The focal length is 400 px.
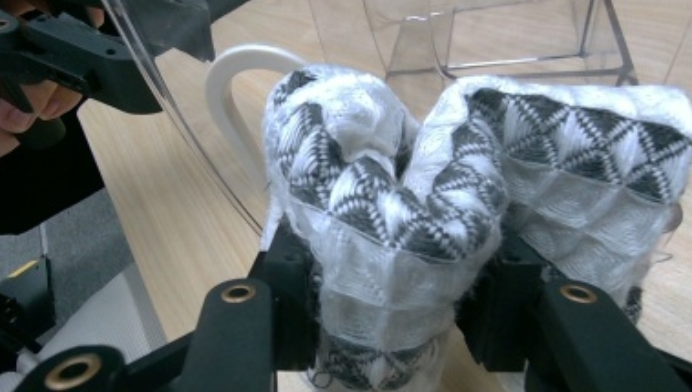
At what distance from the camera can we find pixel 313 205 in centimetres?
6.5

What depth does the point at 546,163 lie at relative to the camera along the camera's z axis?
7.3cm

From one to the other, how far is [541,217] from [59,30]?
150 mm

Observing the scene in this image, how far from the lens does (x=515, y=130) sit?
7.3cm

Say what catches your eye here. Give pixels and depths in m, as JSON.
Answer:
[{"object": "folded black-and-white knitted cloth", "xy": [419, 203], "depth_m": 0.061}]

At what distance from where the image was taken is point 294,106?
2.79 inches

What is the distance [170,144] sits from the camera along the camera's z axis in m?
0.307

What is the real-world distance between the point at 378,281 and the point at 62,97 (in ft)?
0.680

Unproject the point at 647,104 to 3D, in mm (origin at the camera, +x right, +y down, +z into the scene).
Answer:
(52, -16, 68)

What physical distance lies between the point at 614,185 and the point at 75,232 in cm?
163.3

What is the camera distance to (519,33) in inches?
10.52

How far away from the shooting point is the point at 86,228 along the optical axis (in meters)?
1.364

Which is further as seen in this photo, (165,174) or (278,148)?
(165,174)

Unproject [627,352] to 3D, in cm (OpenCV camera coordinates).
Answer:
(3.8, 2.1, 5.3)

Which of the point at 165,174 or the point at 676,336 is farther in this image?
the point at 165,174

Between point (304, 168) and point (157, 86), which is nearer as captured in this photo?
point (304, 168)

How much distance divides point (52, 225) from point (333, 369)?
1.737 meters

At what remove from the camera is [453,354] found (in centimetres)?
14.5
